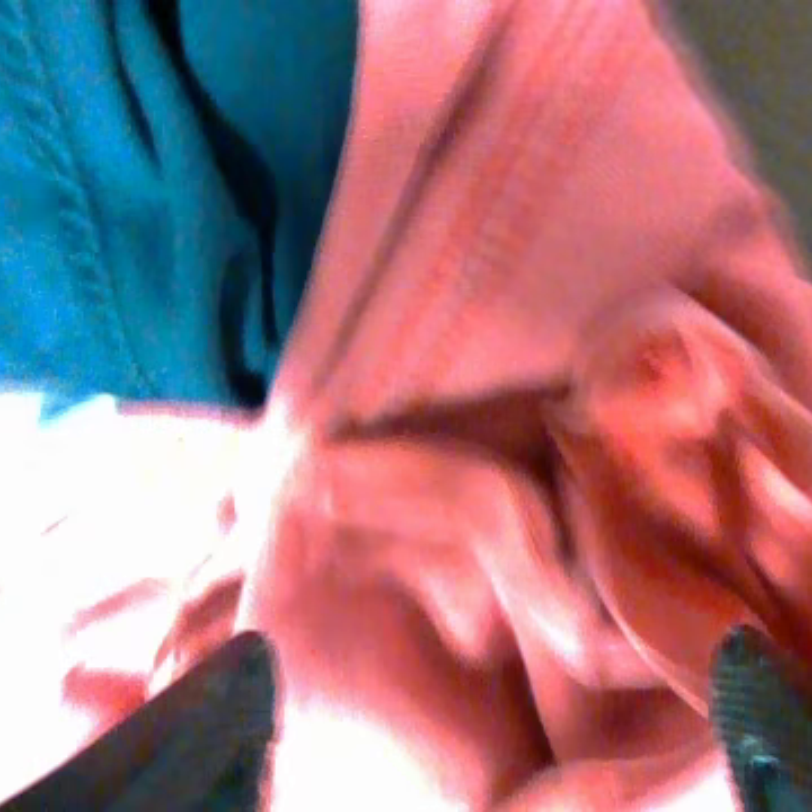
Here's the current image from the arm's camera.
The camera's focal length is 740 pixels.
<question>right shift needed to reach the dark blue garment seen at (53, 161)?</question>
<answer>no</answer>
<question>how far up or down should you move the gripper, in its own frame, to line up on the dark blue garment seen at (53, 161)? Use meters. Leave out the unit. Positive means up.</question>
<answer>0.061</answer>
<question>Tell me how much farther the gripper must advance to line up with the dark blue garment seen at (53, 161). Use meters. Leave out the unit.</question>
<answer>0.012</answer>
